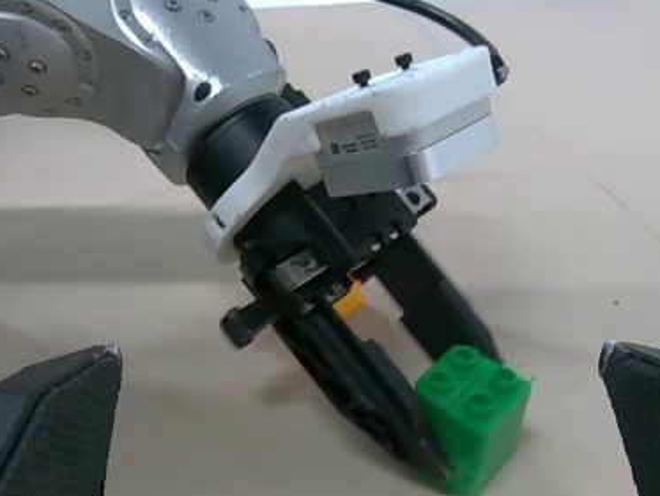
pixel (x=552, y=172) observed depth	42.4 centimetres.
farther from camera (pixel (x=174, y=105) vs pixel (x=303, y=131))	Pixel (x=174, y=105).
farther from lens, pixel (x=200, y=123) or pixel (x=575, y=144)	Pixel (x=575, y=144).
